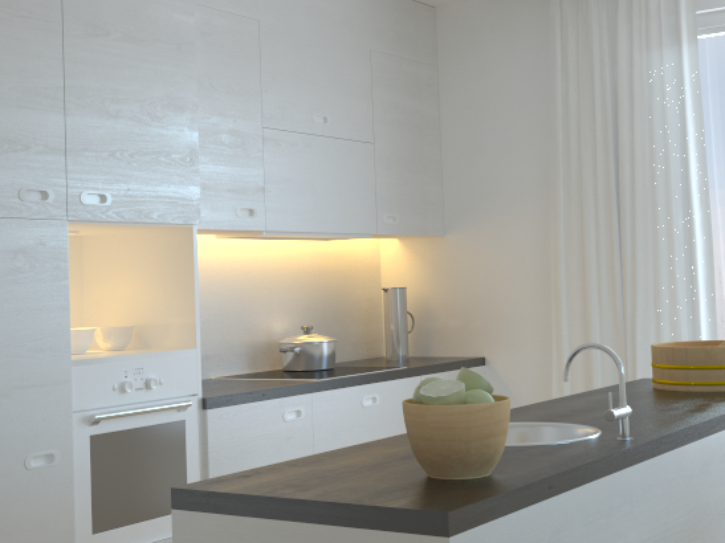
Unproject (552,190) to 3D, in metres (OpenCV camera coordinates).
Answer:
(0.88, -0.38, 5.43)

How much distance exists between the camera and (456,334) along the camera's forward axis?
5805 mm

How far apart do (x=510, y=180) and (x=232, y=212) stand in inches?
65.1

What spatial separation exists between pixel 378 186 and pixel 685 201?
137cm

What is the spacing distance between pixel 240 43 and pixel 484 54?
5.08 ft

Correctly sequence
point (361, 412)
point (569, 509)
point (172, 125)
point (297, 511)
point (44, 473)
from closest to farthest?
1. point (297, 511)
2. point (569, 509)
3. point (44, 473)
4. point (172, 125)
5. point (361, 412)

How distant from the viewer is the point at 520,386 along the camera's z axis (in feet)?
18.4

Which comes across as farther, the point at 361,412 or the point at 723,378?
the point at 361,412

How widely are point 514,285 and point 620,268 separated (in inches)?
22.7

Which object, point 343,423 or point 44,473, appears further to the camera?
point 343,423

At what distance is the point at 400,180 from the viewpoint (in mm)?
5523

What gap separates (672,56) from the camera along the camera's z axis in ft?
16.8

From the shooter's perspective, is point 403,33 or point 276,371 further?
point 403,33

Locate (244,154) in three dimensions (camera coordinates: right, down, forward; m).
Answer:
(-0.46, -0.46, 4.59)

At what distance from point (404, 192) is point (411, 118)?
0.37 metres

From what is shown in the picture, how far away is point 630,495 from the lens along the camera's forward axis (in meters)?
2.49

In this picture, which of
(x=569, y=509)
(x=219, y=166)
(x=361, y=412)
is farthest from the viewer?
(x=361, y=412)

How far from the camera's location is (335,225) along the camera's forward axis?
16.7 feet

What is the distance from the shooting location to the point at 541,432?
295 centimetres

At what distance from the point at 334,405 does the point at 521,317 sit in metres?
1.30

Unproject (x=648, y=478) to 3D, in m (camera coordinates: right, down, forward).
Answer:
(0.63, 0.45, 2.58)

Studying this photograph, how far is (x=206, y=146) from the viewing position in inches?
174

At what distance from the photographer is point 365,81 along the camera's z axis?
5309mm
